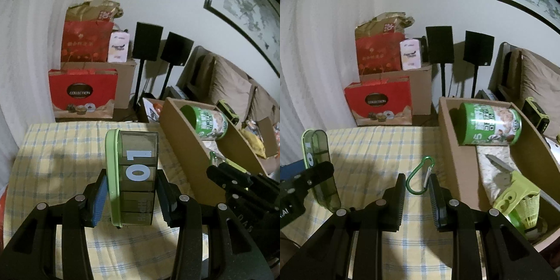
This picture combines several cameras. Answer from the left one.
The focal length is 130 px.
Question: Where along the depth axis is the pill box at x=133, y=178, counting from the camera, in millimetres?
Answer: 104

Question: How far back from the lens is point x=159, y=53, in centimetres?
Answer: 88.4

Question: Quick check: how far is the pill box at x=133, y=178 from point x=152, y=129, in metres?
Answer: 0.298

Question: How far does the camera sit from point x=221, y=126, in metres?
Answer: 0.353

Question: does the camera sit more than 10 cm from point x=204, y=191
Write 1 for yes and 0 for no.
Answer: 1

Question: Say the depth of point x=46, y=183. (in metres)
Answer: 0.207

